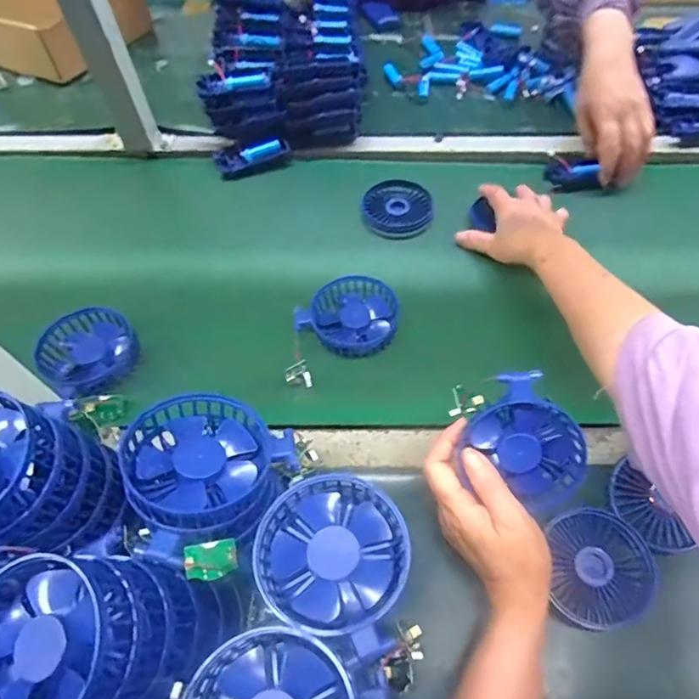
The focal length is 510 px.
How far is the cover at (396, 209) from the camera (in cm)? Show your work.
Opposite edges: (360, 208), (433, 208)
Actual size ≈ 9.0 cm
Size in the image = 433 - 360 = 73 px
Distance = focal length * actual size / size in the image = 510 * 9.0 / 73 = 62.9 cm
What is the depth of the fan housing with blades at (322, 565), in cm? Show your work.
Opposite edges: (331, 473), (331, 636)
Actual size ≈ 10.1 cm
Size in the image = 636 - 473 = 163 px
Distance = focal length * actual size / size in the image = 510 * 10.1 / 163 = 31.6 cm
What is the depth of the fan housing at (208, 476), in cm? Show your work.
Opposite edges: (119, 465), (299, 465)
Actual size ≈ 12.1 cm
Size in the image = 299 - 119 = 180 px
Distance = focal length * actual size / size in the image = 510 * 12.1 / 180 = 34.3 cm
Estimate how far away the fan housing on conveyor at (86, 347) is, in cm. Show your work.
Opposite edges: (34, 352), (139, 352)
Actual size ≈ 10.3 cm
Size in the image = 139 - 34 = 105 px
Distance = focal length * actual size / size in the image = 510 * 10.3 / 105 = 50.0 cm
